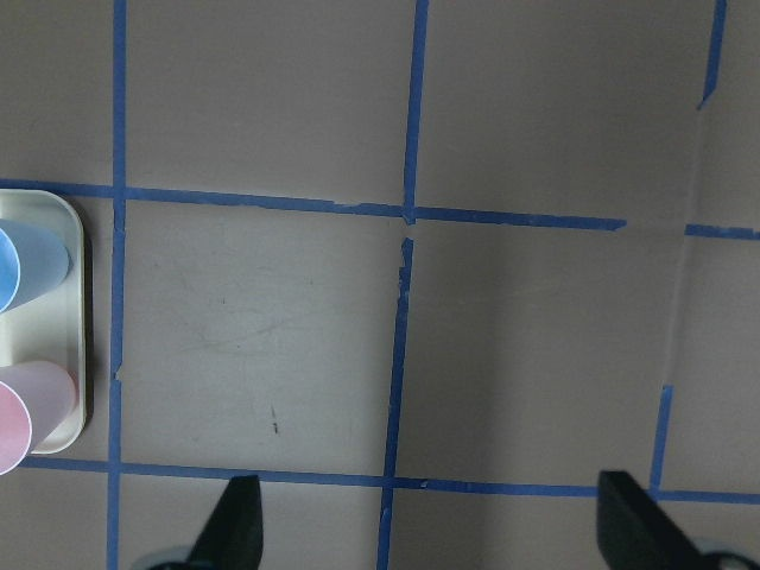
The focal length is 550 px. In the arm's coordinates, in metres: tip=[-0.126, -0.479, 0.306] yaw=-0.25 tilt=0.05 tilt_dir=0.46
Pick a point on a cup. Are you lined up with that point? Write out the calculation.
Cup: pixel (38, 391)
Spot straight below the gripper: (386, 324)
Error right in the picture ≈ -0.263 m
Error up in the picture ≈ -0.036 m
Picture right, in the arm's axes = (cos(yaw), sin(yaw)) = (cos(-0.25), sin(-0.25)) = (0.969, -0.247)
Picture up, in the arm's axes = (-sin(yaw), cos(yaw)) = (0.247, 0.969)
Move = error right × picture right + error up × picture up = -0.263 × (0.969, -0.247) + (-0.036) × (0.247, 0.969) = (-0.264, 0.030) m
Goal = tip + move = (-0.126, -0.479) + (-0.264, 0.030) = (-0.390, -0.449) m
Distance to move = √((-0.264)² + 0.030²) = 0.266 m
Lined up (within 0.02 m)? 0.266 ≥ 0.02, so no
